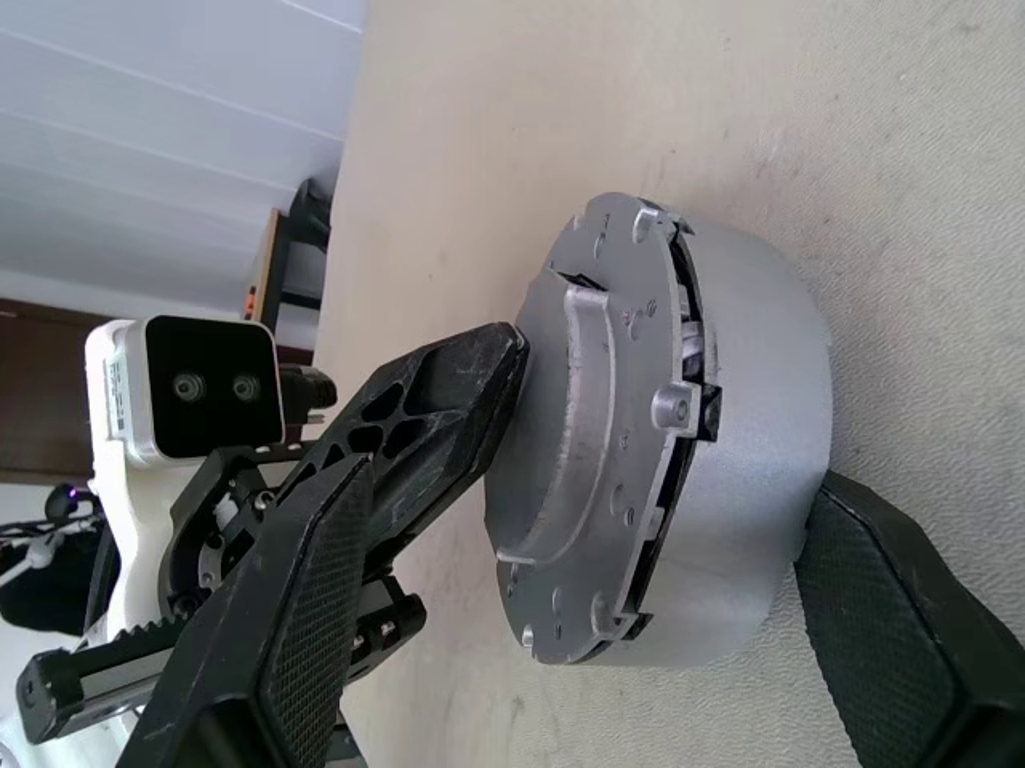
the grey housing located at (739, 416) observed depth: 8.5cm
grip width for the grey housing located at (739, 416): 5.4cm
